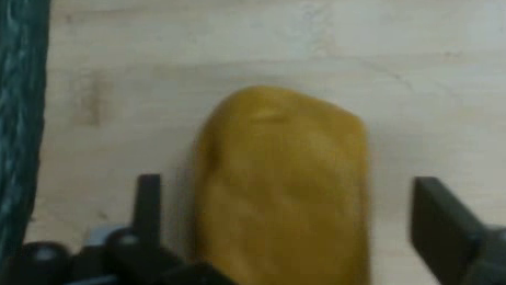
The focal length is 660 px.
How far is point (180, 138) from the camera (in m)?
0.25
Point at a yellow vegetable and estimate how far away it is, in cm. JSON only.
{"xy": [268, 133], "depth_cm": 19.7}
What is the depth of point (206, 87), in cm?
25.0
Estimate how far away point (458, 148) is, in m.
0.23
